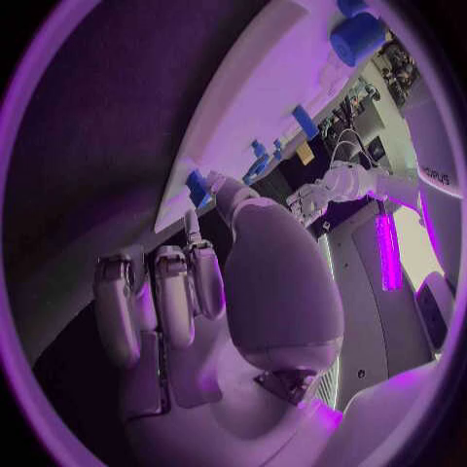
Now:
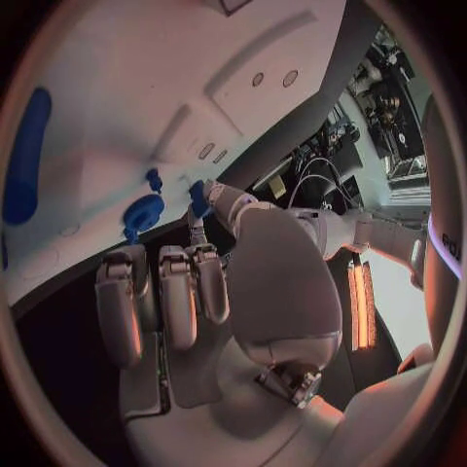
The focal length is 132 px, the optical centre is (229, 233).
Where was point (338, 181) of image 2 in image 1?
[362, 143]
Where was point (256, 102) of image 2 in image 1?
[316, 108]
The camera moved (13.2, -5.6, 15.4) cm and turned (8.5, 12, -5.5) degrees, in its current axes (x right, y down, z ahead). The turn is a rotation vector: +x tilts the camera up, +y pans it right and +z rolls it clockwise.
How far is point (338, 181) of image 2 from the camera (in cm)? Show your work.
In image 1: (362, 143)
Lens distortion: too large to triangulate
Depth by eye ~ 52.1 cm
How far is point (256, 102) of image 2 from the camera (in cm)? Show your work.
In image 1: (316, 108)
Lens distortion: too large to triangulate
Depth by eye ~ 11.4 cm
